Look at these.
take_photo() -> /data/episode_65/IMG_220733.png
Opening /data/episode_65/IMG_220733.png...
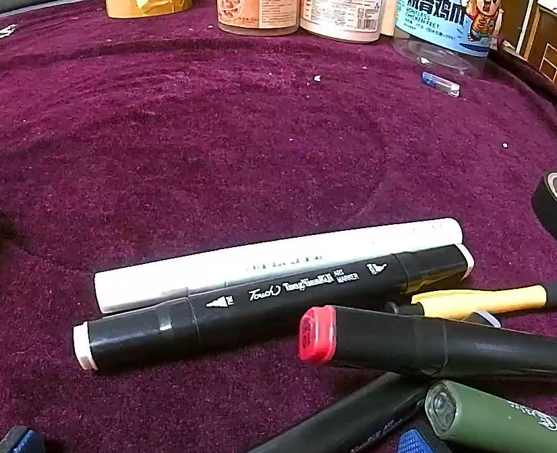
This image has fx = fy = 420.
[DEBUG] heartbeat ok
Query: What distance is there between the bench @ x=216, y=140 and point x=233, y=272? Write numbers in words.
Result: ten centimetres
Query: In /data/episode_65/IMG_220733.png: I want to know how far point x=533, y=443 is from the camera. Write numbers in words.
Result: nine centimetres
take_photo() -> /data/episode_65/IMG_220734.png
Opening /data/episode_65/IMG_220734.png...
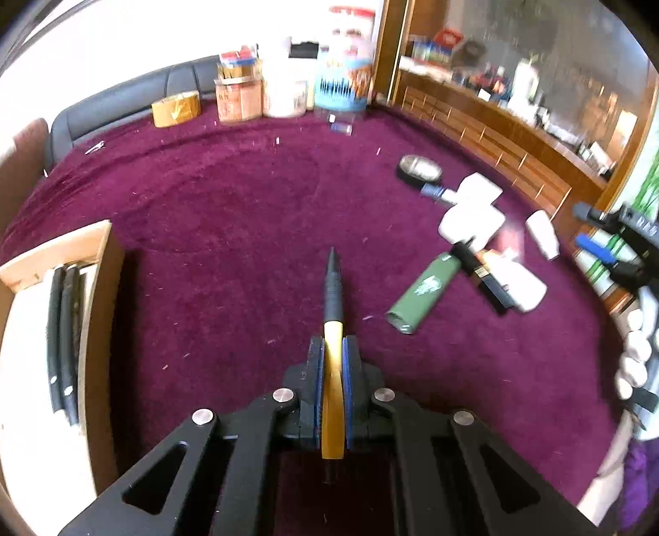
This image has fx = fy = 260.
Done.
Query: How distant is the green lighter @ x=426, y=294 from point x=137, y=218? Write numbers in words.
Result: twenty-seven centimetres
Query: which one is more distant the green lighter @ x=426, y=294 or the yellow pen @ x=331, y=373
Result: the green lighter
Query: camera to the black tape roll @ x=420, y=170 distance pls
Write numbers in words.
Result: twenty-nine centimetres
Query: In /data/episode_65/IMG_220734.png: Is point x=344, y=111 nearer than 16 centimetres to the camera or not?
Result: nope
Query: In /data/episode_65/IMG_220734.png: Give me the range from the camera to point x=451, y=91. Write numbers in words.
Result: eighty-four centimetres
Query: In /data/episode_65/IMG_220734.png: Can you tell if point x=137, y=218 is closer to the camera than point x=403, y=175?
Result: yep
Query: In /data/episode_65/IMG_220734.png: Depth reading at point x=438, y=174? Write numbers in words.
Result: twenty-eight centimetres
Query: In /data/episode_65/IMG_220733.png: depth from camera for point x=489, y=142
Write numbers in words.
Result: twenty-six centimetres
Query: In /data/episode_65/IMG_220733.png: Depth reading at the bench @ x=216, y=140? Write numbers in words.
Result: twenty-one centimetres
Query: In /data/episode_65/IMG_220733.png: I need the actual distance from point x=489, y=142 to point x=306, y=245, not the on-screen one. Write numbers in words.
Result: nineteen centimetres
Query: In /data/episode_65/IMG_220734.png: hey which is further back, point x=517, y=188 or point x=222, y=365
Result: point x=517, y=188
